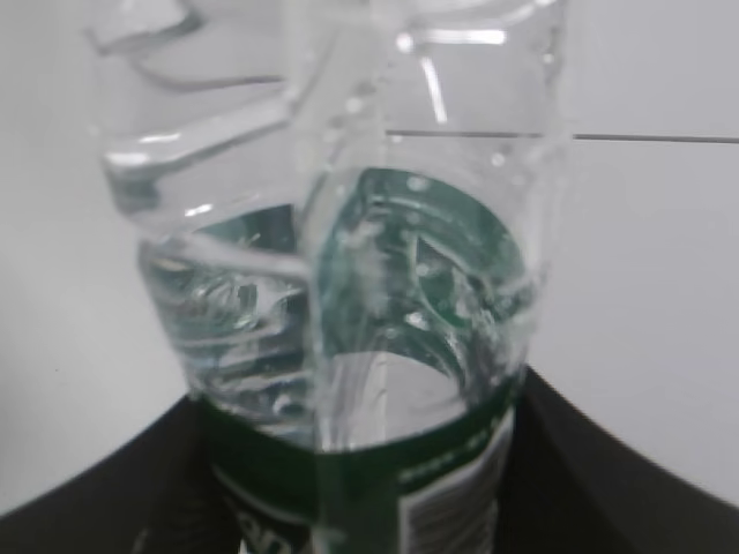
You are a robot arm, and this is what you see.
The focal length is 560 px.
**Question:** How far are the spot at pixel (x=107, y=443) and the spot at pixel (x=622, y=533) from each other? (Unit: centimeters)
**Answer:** Looks like 28.9 centimeters.

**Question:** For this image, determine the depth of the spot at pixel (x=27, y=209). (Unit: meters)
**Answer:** That's 0.232 meters.

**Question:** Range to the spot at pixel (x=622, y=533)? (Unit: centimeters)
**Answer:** Maybe 5.8 centimeters.

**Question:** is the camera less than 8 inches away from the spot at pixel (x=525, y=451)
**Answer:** Yes

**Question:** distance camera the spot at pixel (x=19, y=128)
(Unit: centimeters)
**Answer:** 22.6 centimeters.

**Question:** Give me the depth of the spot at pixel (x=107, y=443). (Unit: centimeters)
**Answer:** The spot at pixel (x=107, y=443) sits about 28.9 centimeters away.

